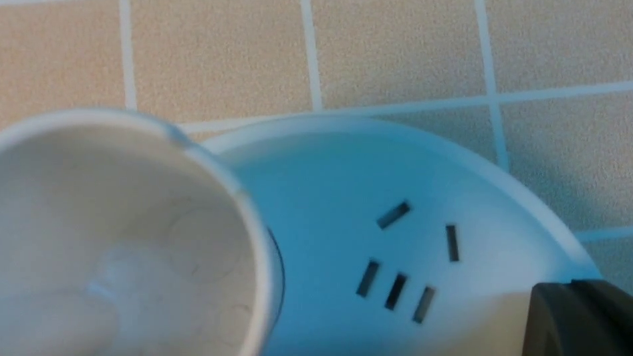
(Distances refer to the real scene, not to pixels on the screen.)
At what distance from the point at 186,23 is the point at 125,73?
0.021 m

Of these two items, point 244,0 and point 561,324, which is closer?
point 561,324

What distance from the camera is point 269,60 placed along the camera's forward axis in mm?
164

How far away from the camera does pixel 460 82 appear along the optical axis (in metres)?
0.163

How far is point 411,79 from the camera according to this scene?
0.164 m

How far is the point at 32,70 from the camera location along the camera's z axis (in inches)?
6.42

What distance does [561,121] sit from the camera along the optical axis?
161 mm

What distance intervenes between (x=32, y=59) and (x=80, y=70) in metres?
0.013

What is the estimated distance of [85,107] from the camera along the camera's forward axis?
0.530 ft

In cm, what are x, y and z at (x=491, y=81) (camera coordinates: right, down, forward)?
(4.8, -2.7, 16.4)

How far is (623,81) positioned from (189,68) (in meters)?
0.119

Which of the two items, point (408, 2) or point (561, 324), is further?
point (408, 2)

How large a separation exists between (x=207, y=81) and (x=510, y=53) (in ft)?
0.273

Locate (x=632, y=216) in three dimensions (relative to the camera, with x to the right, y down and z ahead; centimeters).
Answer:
(8.4, 1.0, 15.9)

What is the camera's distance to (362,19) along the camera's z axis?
0.167m

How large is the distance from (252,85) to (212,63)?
0.012m

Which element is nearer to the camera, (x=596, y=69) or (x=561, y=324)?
(x=561, y=324)

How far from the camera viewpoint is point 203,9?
0.545 feet

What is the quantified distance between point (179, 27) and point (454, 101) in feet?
0.253

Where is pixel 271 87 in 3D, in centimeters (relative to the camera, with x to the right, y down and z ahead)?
(-1.2, -2.4, 16.2)

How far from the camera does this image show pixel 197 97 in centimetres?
16.2
